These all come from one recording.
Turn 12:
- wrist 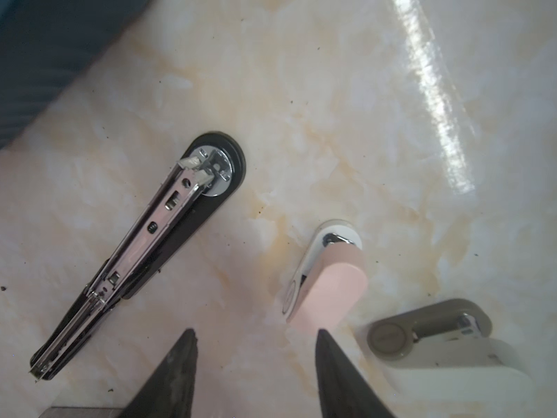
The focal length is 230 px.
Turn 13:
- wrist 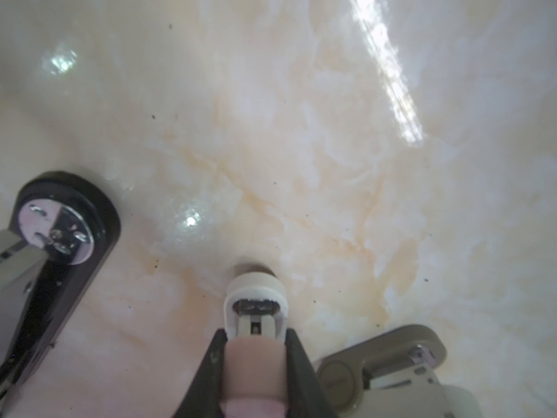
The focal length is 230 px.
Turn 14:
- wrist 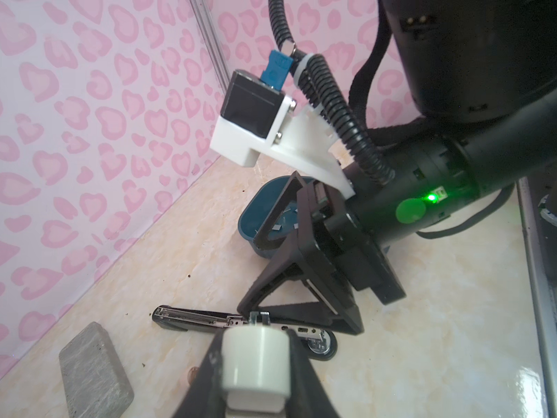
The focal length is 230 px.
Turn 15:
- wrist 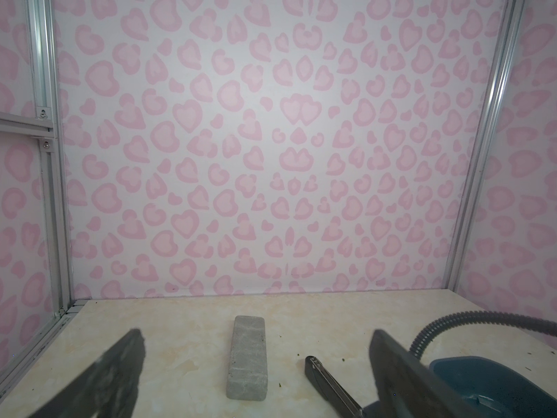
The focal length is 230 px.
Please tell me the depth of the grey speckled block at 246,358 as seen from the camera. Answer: Approximately 409 mm
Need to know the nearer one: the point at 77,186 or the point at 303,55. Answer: The point at 77,186
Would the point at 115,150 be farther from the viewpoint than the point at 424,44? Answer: No
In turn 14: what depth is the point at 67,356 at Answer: Approximately 345 mm
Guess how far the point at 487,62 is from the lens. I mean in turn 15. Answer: Approximately 779 mm
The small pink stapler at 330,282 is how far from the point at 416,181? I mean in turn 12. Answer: Approximately 70 mm
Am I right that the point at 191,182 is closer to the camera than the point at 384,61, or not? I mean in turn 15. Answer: Yes
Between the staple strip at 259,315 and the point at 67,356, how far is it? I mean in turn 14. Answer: Approximately 405 mm
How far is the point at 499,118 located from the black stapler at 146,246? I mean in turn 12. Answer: Approximately 194 mm
